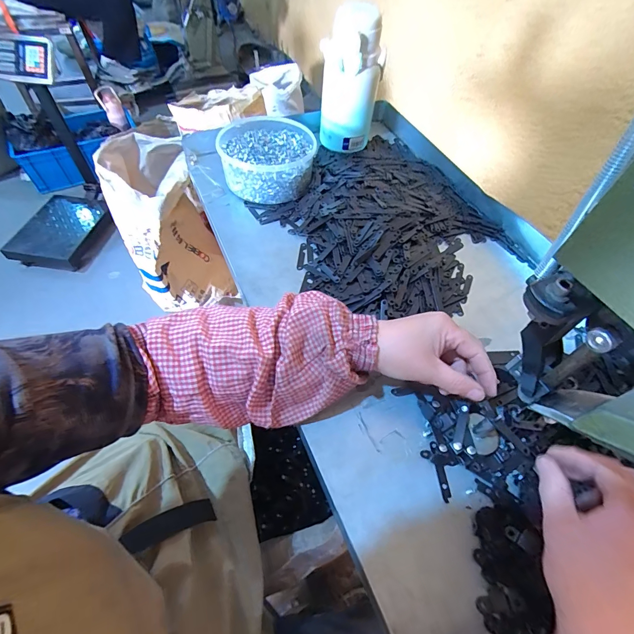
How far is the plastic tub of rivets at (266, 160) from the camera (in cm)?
57.0
